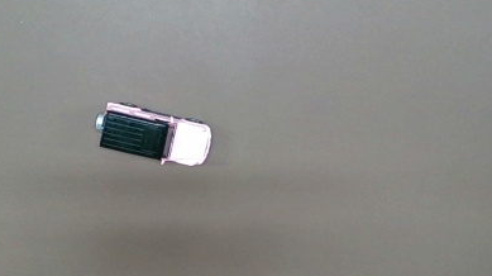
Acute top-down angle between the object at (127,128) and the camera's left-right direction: 15 deg
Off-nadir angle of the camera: 11 deg
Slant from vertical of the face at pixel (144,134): 88 deg
